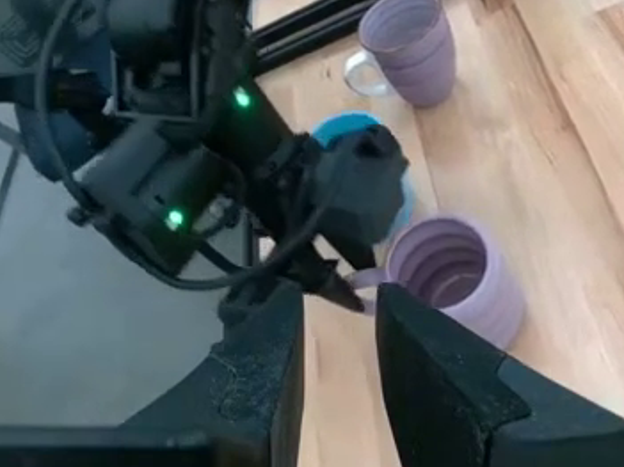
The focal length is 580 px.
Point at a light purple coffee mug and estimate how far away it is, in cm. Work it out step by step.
Position in the image: (408, 52)
Endpoints: (359, 35), (453, 54)
Size in pixels = sqrt((453 - 359)**2 + (54 - 35)**2) = 96 px
Actual size ~ 9.6 cm
Depth = focal length * actual size / size in pixels = 580 * 9.6 / 96 = 58.0 cm
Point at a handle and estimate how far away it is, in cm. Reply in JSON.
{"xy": [372, 89], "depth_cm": 61.6}
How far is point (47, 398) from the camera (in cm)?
182.0
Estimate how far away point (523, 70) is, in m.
0.590
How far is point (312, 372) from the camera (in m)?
0.525
